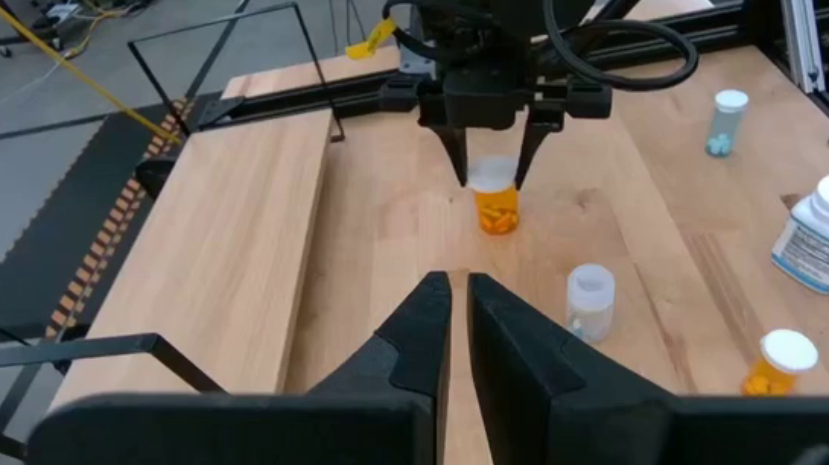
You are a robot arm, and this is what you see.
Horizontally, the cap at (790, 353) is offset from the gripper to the right.
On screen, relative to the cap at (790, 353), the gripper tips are higher.
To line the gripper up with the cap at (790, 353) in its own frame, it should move 21cm right and 12cm down.
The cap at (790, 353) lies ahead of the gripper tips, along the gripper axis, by 14cm.
